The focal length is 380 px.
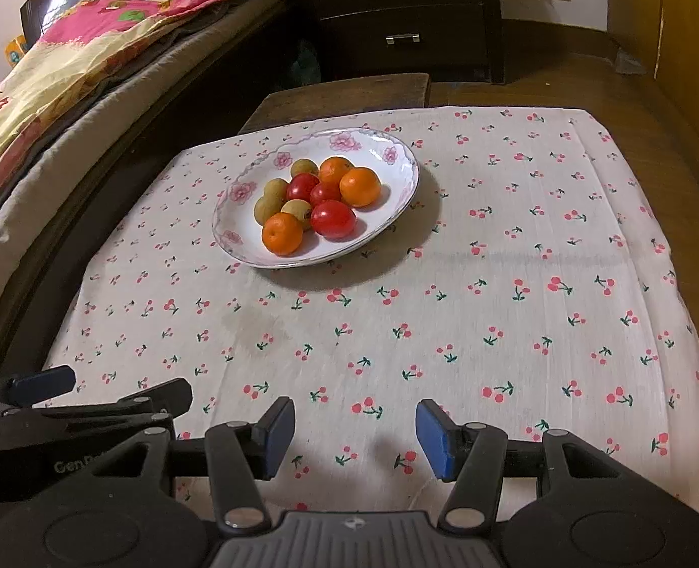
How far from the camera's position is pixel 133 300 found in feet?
1.129

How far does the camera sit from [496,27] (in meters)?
0.811

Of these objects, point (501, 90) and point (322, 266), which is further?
point (501, 90)

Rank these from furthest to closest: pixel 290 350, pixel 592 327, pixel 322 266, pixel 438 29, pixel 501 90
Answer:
pixel 501 90, pixel 438 29, pixel 322 266, pixel 290 350, pixel 592 327

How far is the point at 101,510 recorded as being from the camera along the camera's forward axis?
0.047 m

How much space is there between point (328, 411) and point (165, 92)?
58.4cm

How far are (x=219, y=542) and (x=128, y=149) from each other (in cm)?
57.9

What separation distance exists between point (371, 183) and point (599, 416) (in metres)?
0.248

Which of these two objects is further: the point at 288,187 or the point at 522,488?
the point at 288,187

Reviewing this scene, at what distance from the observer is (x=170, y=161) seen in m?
0.538

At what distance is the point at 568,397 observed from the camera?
0.196 metres

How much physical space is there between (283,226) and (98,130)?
13.98 inches

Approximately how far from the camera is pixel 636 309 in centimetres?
20.9

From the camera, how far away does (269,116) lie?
1.792ft

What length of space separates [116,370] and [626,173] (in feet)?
1.724

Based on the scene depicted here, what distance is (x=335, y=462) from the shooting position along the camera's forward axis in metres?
0.211

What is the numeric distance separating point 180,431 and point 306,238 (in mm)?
189

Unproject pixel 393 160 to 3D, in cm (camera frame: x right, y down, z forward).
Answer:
(4.0, -11.7, 33.8)

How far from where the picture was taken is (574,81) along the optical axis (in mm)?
928

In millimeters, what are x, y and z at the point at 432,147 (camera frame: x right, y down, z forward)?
(87, -144, 371)

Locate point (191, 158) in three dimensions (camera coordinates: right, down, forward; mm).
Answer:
(-233, -191, 505)

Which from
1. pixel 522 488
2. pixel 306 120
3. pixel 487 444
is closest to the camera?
pixel 487 444

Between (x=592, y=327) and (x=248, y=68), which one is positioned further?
(x=248, y=68)
